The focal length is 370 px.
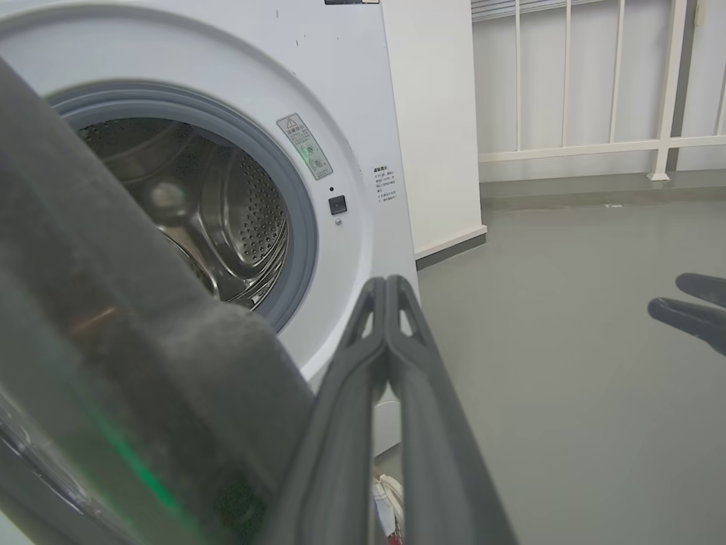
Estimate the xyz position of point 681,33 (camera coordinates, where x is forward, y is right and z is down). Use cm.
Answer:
(124.4, 123.6, -93.7)

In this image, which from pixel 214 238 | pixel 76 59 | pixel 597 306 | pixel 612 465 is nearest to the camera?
pixel 76 59

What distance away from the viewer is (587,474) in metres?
0.57

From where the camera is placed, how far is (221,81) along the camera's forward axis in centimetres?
39.1

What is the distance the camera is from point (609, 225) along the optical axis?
4.500ft

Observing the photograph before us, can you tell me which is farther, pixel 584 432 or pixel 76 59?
pixel 584 432

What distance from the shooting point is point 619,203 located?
1558mm

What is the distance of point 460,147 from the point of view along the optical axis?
48.60 inches

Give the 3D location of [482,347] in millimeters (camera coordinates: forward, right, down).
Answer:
(901, 297, 187)

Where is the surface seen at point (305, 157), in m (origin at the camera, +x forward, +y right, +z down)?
(0.454, -0.070, -0.139)

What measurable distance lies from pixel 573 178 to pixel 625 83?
1.504ft

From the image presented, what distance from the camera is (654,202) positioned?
1.49m

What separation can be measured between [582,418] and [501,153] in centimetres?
142.6

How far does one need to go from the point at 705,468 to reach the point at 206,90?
88.6 centimetres

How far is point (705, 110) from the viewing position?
1.35 metres

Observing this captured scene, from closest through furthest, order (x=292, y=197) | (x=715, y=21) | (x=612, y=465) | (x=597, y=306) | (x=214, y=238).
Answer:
(x=292, y=197)
(x=612, y=465)
(x=214, y=238)
(x=597, y=306)
(x=715, y=21)

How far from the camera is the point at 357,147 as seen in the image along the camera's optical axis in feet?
1.50

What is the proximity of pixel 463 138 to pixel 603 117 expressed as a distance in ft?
2.83

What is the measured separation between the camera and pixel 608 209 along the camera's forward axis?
1.51 metres

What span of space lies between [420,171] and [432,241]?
257 millimetres

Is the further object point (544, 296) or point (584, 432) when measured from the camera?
point (544, 296)

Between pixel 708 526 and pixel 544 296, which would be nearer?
pixel 708 526

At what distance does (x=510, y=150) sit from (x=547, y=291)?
40.71 inches
